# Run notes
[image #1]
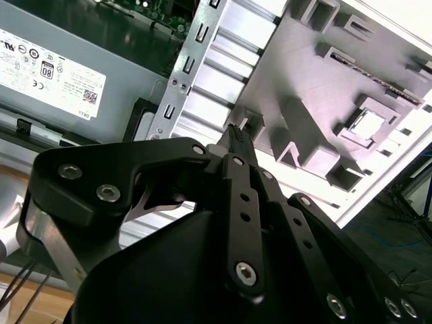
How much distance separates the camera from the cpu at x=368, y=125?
~14.3 in.
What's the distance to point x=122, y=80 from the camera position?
~7.9 in.
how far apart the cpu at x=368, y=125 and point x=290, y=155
~4.4 in.
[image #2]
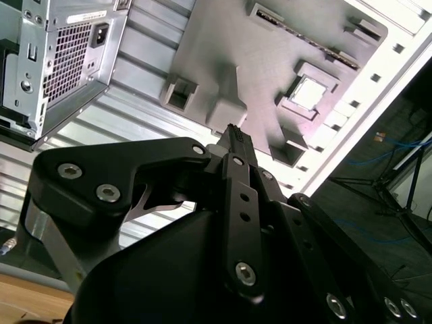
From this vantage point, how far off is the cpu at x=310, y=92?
~13.3 in.
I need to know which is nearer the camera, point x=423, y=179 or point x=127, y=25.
Point x=127, y=25.
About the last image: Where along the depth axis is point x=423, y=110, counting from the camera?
~48.3 in.
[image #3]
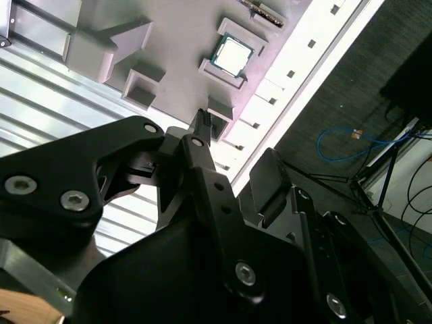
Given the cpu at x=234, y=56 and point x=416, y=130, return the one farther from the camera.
Point x=416, y=130.
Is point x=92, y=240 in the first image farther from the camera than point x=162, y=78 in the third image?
Nope.
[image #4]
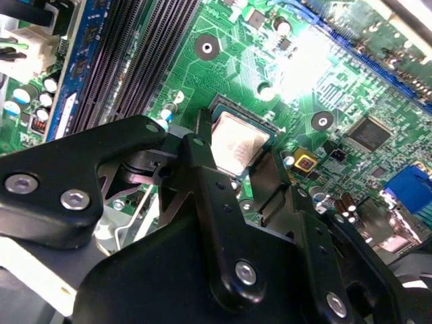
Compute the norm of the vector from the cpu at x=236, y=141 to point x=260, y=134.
~0.6 in.
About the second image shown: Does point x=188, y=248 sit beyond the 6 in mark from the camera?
Nope.
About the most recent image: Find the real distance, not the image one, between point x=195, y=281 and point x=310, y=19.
~4.3 in.
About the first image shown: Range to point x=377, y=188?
~17.5 in.
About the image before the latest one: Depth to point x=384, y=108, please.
~48.3 in.
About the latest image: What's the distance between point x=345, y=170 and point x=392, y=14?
~4.9 in.
